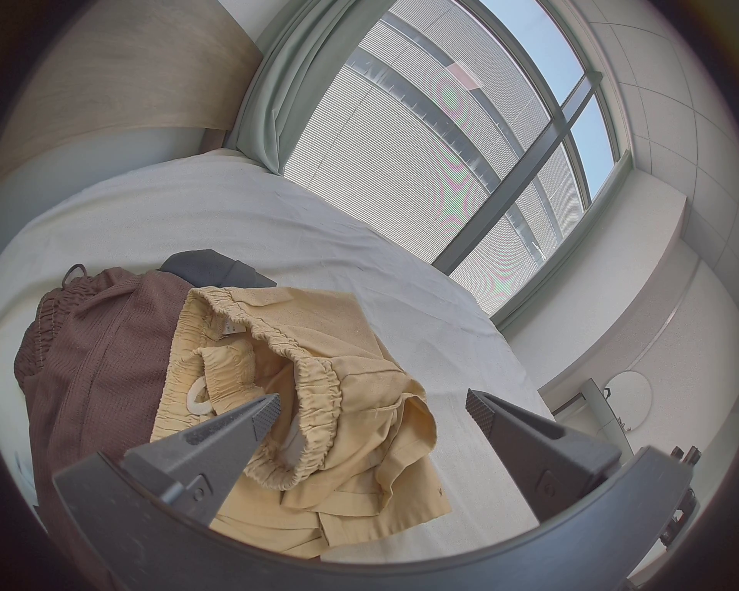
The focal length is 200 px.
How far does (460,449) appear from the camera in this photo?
28.5 centimetres

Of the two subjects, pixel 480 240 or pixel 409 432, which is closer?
pixel 409 432

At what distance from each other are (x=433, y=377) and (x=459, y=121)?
1375 millimetres

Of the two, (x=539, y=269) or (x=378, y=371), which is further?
(x=539, y=269)

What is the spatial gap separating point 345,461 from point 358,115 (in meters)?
1.23

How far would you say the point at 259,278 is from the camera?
0.823 feet

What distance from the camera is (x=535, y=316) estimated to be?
166.7 centimetres

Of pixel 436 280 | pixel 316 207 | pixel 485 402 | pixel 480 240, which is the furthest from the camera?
pixel 480 240

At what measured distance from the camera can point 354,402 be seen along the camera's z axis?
4.74 inches

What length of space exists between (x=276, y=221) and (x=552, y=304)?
7.722ft

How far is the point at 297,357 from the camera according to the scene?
11.2 cm

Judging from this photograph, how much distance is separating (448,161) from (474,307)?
96.7 cm

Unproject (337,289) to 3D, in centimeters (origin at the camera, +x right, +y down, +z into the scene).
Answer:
(-6.6, -1.4, 41.4)

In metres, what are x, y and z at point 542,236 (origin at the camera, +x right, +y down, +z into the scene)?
(1.620, -0.563, 1.456)

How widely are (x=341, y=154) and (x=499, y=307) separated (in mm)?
2007

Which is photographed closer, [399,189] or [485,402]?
[485,402]

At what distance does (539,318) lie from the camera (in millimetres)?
1631

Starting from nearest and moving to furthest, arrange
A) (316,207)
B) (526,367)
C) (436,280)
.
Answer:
1. (316,207)
2. (436,280)
3. (526,367)

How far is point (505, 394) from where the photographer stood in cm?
55.4

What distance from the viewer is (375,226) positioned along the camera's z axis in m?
1.23

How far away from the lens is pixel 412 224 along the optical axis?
128.5cm

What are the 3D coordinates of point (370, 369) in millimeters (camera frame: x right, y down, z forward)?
(1, 54, 143)

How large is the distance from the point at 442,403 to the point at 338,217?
821 millimetres
